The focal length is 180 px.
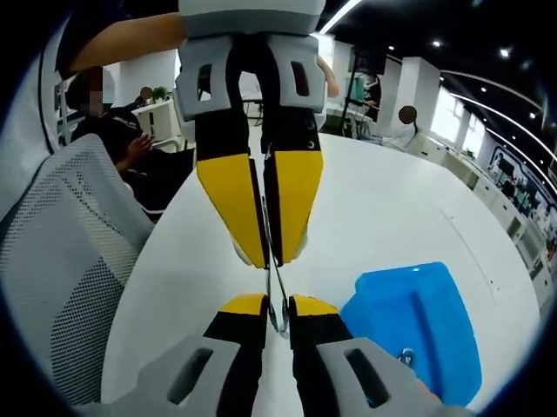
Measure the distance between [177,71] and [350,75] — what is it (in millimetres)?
4068

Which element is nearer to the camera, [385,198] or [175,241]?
[175,241]

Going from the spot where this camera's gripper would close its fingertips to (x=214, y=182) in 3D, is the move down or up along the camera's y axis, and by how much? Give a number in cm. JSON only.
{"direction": "up", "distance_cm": 7.3}

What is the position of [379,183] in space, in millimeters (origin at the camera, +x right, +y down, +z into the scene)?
(225, -66, 376)

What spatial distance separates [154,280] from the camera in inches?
5.93

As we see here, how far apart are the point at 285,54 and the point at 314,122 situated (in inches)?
1.89

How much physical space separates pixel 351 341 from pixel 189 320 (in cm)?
13.9

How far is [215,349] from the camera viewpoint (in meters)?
0.05

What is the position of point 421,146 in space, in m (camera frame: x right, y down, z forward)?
(2.772, -1.304, 2.668)

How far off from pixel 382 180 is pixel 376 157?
0.620ft

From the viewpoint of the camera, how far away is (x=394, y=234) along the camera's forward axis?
0.25m

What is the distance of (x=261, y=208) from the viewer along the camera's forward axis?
7.7 cm

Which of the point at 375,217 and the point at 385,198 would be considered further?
the point at 385,198

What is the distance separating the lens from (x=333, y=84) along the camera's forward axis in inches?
3.55

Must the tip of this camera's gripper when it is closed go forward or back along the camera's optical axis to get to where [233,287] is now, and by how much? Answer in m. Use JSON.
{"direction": "forward", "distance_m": 0.038}

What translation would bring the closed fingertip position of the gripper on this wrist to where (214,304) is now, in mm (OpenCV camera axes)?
(-65, 23, 21)

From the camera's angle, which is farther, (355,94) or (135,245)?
(355,94)

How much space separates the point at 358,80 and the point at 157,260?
2051 mm

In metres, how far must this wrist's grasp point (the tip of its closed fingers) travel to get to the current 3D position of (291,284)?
0.05

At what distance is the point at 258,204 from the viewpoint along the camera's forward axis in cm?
7.3

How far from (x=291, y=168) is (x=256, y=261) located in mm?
41

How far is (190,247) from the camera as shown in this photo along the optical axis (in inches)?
7.62

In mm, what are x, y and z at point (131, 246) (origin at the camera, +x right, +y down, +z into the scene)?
(-196, 45, 182)

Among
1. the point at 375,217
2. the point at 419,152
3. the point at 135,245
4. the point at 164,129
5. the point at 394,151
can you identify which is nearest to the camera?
the point at 135,245

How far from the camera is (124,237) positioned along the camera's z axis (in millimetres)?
173

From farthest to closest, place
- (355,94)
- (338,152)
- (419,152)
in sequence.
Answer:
(419,152) → (355,94) → (338,152)

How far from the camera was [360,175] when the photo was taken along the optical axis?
15.54 inches
